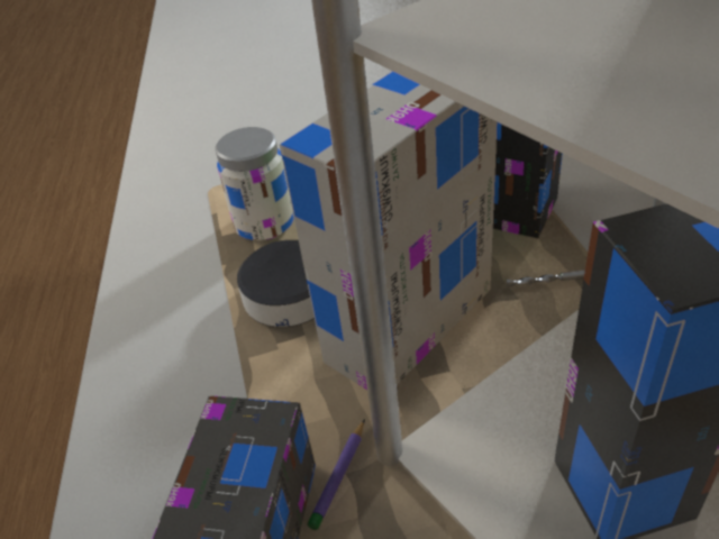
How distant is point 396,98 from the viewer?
46.0cm

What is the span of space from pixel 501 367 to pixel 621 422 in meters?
0.185

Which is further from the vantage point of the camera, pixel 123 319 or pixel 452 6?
pixel 123 319

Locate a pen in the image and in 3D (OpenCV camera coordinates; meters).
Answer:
[335, 478], at (-0.017, 0.146, 0.483)

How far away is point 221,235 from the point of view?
713mm

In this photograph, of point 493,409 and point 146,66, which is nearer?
point 493,409

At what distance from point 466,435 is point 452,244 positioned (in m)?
0.141

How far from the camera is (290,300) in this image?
0.585m

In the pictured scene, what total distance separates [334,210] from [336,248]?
3.3 cm

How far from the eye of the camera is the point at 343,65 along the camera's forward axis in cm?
29.2

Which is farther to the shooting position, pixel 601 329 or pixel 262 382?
pixel 262 382

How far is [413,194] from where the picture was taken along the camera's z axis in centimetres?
45.6

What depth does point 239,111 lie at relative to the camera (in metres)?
0.904

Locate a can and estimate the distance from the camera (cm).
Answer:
(275,285), 59.7 cm

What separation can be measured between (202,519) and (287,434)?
0.230 ft

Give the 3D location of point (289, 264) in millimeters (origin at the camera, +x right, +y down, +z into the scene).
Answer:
(-62, -4, 616)

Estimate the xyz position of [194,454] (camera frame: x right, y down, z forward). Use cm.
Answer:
(-10.2, 11.4, 42.9)

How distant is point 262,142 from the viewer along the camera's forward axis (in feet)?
2.130

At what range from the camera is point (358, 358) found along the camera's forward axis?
0.526 m

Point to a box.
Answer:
(644, 374)
